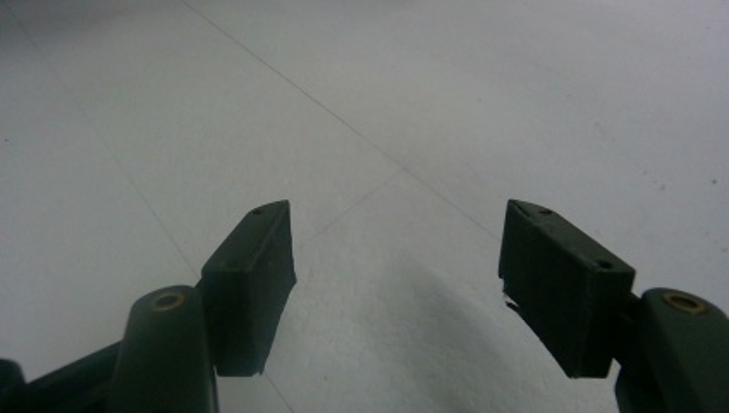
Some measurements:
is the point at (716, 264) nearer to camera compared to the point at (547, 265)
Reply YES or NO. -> NO.
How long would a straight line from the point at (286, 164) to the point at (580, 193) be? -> Around 12.9 cm.
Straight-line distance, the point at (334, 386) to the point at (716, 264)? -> Around 14.7 cm.
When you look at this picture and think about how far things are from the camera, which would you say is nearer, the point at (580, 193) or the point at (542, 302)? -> The point at (542, 302).
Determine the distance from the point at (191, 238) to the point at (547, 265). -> Around 12.9 cm.
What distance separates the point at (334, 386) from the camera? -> Around 11.8 cm.
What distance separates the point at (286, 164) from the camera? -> Around 17.1 cm.
